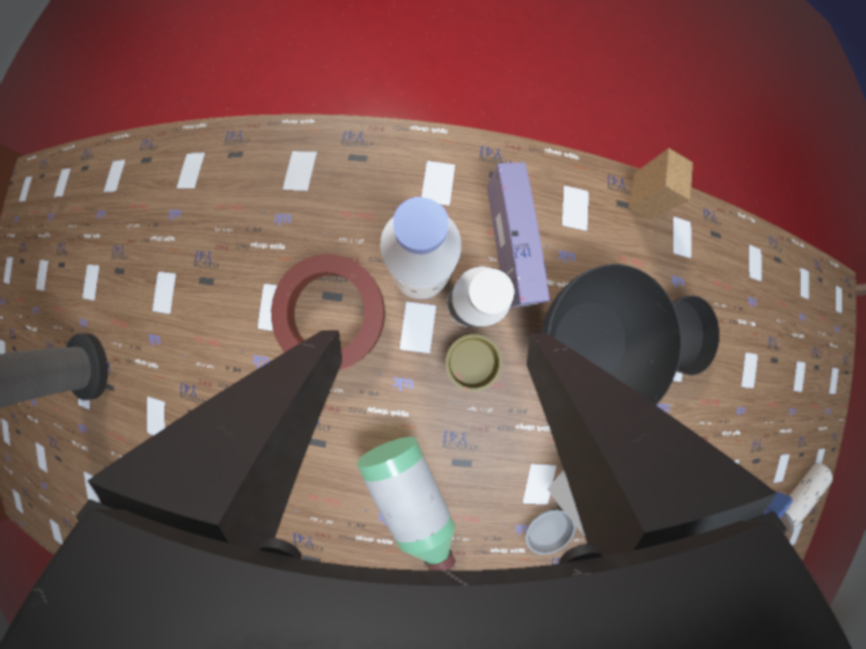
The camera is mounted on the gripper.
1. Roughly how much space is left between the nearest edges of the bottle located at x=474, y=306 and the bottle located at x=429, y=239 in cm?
0.7
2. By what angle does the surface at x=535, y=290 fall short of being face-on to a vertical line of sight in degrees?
0
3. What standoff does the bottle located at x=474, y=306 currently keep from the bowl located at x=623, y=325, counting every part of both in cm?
4.0
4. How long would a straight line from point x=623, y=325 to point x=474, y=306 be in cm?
20.8
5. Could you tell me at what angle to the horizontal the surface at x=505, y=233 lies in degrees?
88
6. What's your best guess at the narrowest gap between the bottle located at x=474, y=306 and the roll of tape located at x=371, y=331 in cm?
6.0
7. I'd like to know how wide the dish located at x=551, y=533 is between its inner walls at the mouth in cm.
5.4
